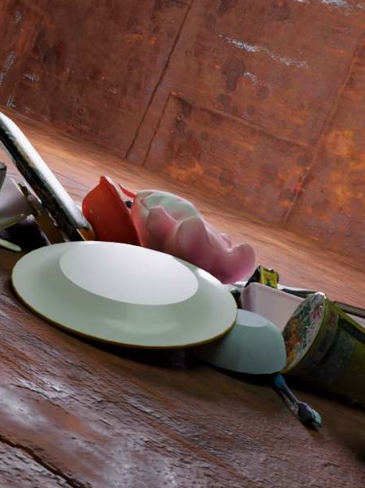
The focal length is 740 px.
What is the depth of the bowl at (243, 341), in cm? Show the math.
Edge pixels: (191, 350), (286, 351)
Physical size ≈ 9.8 cm
Size in pixels = √((286 − 191)² + (351 − 350)²) = 95 px
Distance from the camera = focal length × physical size ÷ size in pixels = 740 × 9.8 ÷ 95 = 76.3 cm
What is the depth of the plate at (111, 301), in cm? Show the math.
Edge pixels: (11, 272), (237, 317)
Physical size ≈ 23.2 cm
Size in pixels = √((237 − 11)² + (317 − 272)²) = 230 px
Distance from the camera = focal length × physical size ÷ size in pixels = 740 × 23.2 ÷ 230 = 74.6 cm
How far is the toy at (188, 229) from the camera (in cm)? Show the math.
Edge pixels: (120, 189), (254, 252)
Physical size ≈ 19.6 cm
Size in pixels = √((254 − 120)² + (252 − 189)²) = 148 px
Distance from the camera = focal length × physical size ÷ size in pixels = 740 × 19.6 ÷ 148 = 98.0 cm
